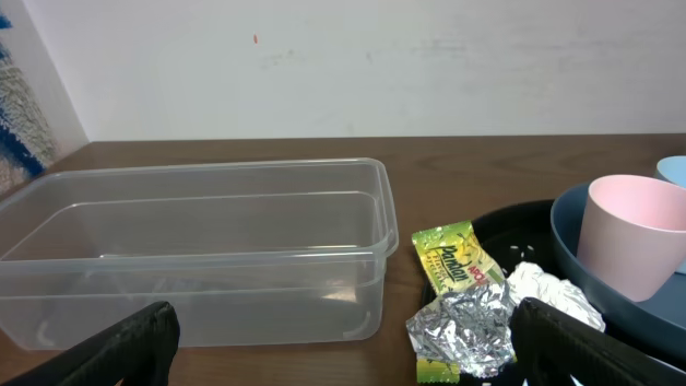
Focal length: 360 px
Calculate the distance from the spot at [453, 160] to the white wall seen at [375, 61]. About 191 mm, straight-line.
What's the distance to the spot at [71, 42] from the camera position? Somewhere near 565 mm.
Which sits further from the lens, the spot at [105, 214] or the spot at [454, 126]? The spot at [454, 126] is further.
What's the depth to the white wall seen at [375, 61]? Around 540 mm.
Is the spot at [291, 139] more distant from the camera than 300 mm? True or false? true
